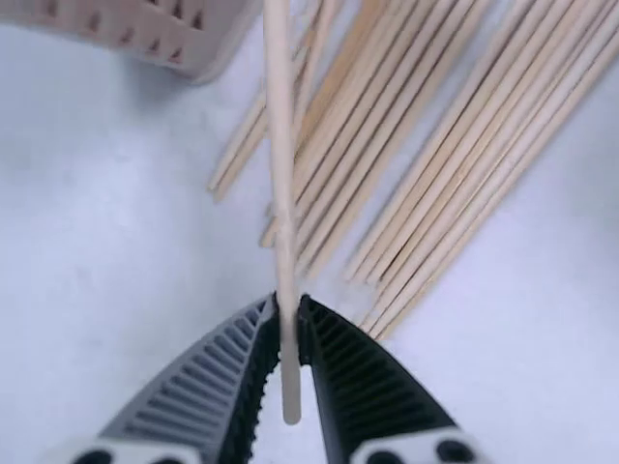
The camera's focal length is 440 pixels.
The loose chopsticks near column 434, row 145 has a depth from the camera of 19.3 centimeters.
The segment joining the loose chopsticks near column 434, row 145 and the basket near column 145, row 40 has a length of 12.3 centimeters.
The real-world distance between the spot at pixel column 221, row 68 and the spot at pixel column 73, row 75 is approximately 8.1 centimeters.
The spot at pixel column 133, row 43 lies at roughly 14.8 centimeters from the camera.
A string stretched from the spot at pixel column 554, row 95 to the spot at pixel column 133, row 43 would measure 16.2 centimeters.
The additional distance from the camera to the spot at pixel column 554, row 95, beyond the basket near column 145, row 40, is 2.8 centimeters.
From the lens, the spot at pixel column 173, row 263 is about 23.3 centimeters away.
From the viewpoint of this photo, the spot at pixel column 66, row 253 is 24.6 centimeters away.
